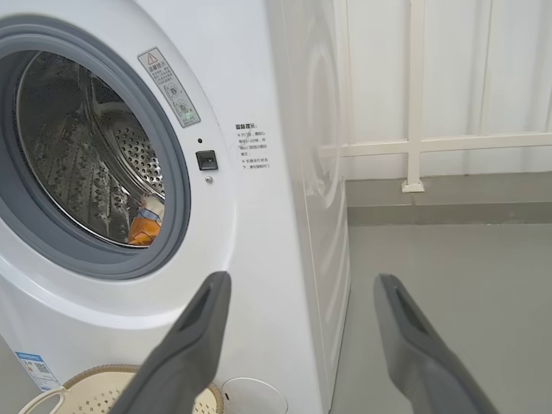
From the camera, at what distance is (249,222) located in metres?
0.39

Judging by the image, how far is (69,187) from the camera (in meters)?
0.59

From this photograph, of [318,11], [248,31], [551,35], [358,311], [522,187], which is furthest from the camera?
[522,187]

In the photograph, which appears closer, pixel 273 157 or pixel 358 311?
pixel 273 157

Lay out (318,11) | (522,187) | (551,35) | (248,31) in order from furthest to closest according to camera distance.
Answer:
(522,187)
(551,35)
(318,11)
(248,31)

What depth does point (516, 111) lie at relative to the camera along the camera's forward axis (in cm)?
99.9

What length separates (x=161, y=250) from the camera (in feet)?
1.54

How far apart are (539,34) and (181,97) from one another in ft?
3.31

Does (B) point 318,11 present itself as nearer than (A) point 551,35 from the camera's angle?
Yes

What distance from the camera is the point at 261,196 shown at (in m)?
0.38

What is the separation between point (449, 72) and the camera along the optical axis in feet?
3.31

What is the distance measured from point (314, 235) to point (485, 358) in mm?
426

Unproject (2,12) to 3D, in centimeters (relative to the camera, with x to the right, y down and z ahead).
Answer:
(-27.8, -19.9, 37.4)

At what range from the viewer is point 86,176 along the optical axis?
63.0 centimetres

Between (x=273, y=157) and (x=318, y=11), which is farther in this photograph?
(x=318, y=11)

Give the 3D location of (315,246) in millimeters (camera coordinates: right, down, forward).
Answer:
(51, 51, 458)

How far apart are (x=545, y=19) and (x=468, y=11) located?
0.19m

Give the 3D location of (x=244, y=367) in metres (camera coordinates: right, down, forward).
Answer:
(-0.043, 0.224, 0.495)

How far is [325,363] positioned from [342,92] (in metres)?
0.79

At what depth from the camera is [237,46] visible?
1.058 ft

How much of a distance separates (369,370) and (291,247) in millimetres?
375

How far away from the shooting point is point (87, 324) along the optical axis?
542mm

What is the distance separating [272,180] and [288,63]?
4.52 inches
